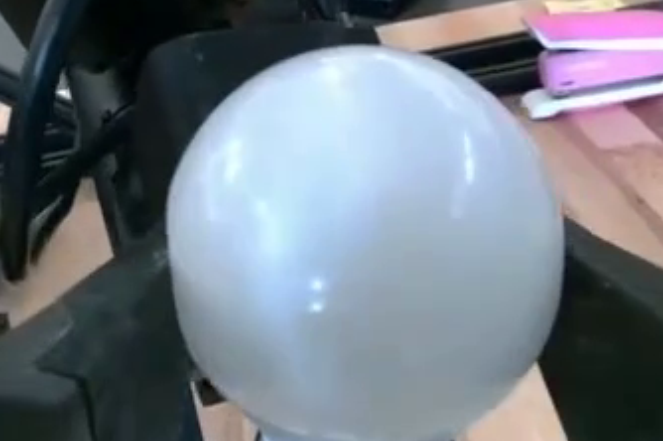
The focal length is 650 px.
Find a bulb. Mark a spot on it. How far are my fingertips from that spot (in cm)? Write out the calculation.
Where the fingertips would meet: pixel (369, 244), depth ≈ 10.9 cm
Bulb: pixel (366, 217), depth ≈ 7.3 cm
Ahead = object depth − fingertip depth = 7.3 − 10.9 = -3.6 cm
Right of the fingertips ≈ -0.4 cm
Down from the fingertips ≈ -0.9 cm
Straight-line distance = √(ahead² + right² + down²) = √((-3.6)² + (-0.4)² + (-0.9)²) = 3.7 cm
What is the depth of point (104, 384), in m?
0.062
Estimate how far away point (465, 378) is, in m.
0.075
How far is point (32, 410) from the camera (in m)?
0.049
